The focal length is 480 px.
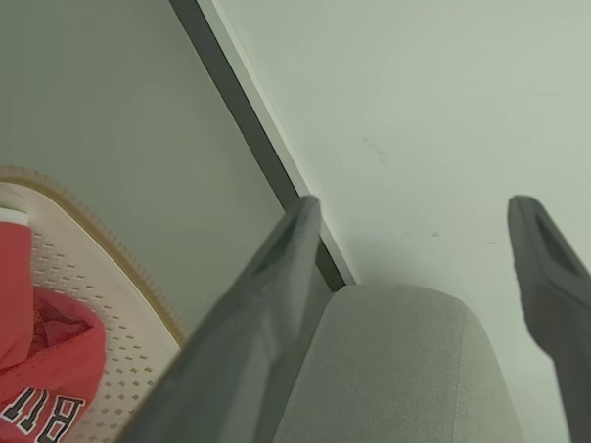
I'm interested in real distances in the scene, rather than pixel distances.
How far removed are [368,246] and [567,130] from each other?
0.399 m

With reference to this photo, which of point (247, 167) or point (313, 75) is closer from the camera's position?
point (313, 75)

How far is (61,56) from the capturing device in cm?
56.1

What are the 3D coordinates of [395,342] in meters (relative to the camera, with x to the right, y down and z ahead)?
(0.143, 0.173, 0.668)

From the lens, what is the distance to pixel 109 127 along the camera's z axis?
1.999ft

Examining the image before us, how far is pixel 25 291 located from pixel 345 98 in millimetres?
455

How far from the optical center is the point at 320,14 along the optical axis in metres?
0.615

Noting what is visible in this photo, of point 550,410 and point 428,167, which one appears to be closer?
point 428,167

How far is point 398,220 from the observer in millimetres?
797

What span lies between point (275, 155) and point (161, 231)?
213 mm

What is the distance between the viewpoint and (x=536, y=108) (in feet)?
1.940

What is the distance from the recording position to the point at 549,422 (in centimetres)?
105.0

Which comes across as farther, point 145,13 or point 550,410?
point 550,410

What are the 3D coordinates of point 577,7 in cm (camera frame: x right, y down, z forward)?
(33.6, -26.1, 49.5)

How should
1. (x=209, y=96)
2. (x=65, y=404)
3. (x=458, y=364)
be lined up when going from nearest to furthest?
(x=65, y=404) < (x=458, y=364) < (x=209, y=96)

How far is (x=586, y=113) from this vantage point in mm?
571

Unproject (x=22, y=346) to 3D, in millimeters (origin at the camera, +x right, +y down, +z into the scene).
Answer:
(-190, 88, 388)

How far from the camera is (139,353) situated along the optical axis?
49.3 centimetres

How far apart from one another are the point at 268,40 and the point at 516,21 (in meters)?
0.335

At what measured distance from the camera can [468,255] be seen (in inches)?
31.39

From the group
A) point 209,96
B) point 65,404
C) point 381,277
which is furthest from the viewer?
point 381,277

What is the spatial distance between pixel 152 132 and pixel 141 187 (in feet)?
0.245

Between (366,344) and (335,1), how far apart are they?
0.471 metres
